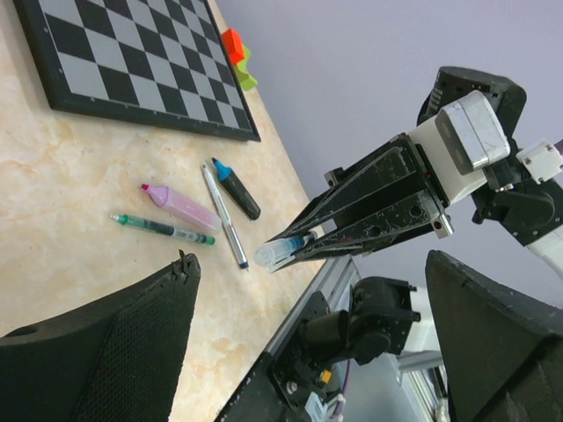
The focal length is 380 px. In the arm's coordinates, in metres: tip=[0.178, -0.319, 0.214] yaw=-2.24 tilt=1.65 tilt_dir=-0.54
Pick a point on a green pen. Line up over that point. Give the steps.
Green pen: pixel (126, 220)
Where the gripper would land: (19, 381)
Gap right in the image ≈ 0.005 m
Gap up in the image ≈ 0.138 m
Image right, in the arm's axes = (cos(yaw), sin(yaw)) = (cos(-2.24), sin(-2.24)) = (-0.620, -0.784)
Image up, in the arm's axes = (-sin(yaw), cos(yaw)) = (0.784, -0.620)
Move = gap right × image right + gap up × image up = 0.005 × (-0.620, -0.784) + 0.138 × (0.784, -0.620) = (0.105, -0.089) m
New position = tip + move = (0.178, -0.319) + (0.105, -0.089) = (0.283, -0.408) m
Length of the move = √(0.105² + (-0.089)²) = 0.138 m
Lined up before moving (within 0.02 m)? 0.138 ≥ 0.02, so no
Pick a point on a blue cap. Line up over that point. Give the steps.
Blue cap: pixel (224, 170)
Where the gripper would land: (19, 381)
Gap right in the image ≈ 0.077 m
Gap up in the image ≈ 0.291 m
Image right, in the arm's axes = (cos(yaw), sin(yaw)) = (cos(-2.24), sin(-2.24)) = (-0.620, -0.784)
Image up, in the arm's axes = (-sin(yaw), cos(yaw)) = (0.784, -0.620)
Move = gap right × image right + gap up × image up = 0.077 × (-0.620, -0.784) + 0.291 × (0.784, -0.620) = (0.180, -0.241) m
New position = tip + move = (0.178, -0.319) + (0.180, -0.241) = (0.358, -0.560) m
Length of the move = √(0.180² + (-0.241)²) = 0.301 m
Lined up before moving (within 0.02 m)? 0.301 ≥ 0.02, so no
